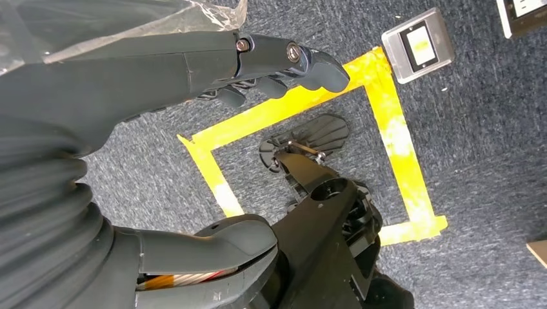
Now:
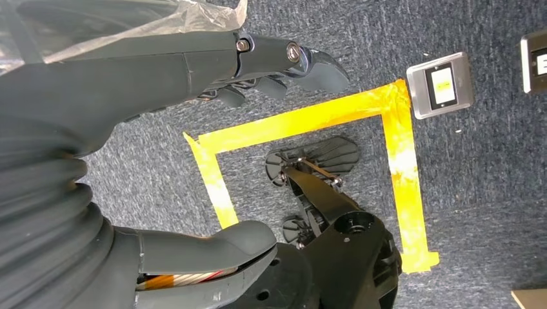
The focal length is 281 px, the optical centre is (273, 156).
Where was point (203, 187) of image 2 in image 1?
[205, 184]
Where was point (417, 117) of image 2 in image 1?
[400, 82]
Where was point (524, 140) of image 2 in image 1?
[513, 87]
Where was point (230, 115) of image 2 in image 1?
[218, 110]
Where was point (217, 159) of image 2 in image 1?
[213, 155]
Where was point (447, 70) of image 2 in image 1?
[422, 29]
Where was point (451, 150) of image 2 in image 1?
[441, 110]
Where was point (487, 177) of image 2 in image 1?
[482, 132]
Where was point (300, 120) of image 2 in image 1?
[285, 104]
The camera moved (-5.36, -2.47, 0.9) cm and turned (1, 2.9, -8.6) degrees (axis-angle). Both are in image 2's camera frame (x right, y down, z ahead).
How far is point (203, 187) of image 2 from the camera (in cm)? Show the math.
In image 1: (205, 184)
Lens distortion: small
Corrected for the turn = (205, 184) rotated by (-1, -2.9, 8.6) degrees = (186, 178)
Shift in x = 186 - 203 = -17 px
Pixels from centre = 186 - 273 = -87 px
Depth = (focal length * move right - pixels from centre * move ahead) / shift = (281 * (-5.36) - (-87) * 0.9) / (-17) = (-1506.16 - (-78.3)) / (-17) = -1427.86 / (-17) = 84.0 cm
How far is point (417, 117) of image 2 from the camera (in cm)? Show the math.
In image 1: (400, 82)
Lens distortion: small
Corrected for the turn = (400, 82) rotated by (-1, -2.9, 8.6) degrees = (392, 107)
Shift in x = 392 - 417 = -25 px
Pixels from centre = 392 - 273 = 119 px
Depth = (focal length * move right - pixels from centre * move ahead) / shift = (281 * (-5.36) - 119 * 0.9) / (-25) = (-1506.16 - 107.1) / (-25) = -1613.26 / (-25) = 64.5 cm
